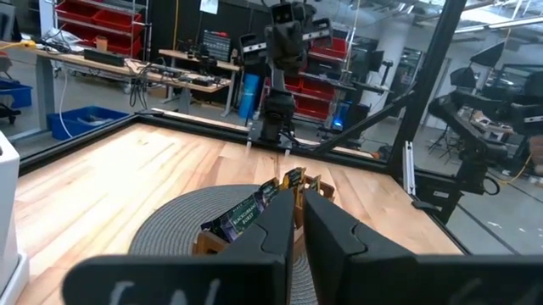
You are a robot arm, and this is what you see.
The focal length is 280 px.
Along the approach direction, how far is the packets at (x=246, y=215) past the fingertips? Round it. Say it as you would aloud. Six inches
How much should the hand move in the plane perpendicular to the gripper's axis to point right at the packets at (x=246, y=215)? Round it. Say it as you would aloud. Two inches to the left / four inches down
